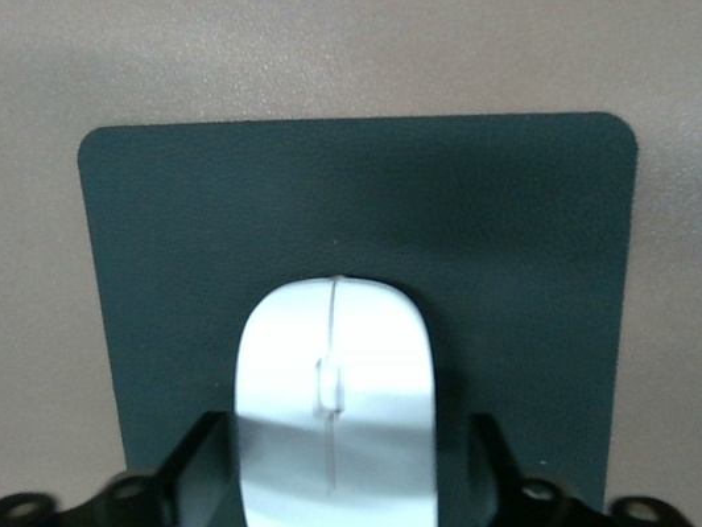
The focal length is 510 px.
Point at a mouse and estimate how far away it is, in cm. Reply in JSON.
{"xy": [333, 365], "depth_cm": 13.6}
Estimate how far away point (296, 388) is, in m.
0.137
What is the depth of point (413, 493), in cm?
14.2
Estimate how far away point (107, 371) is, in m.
0.171
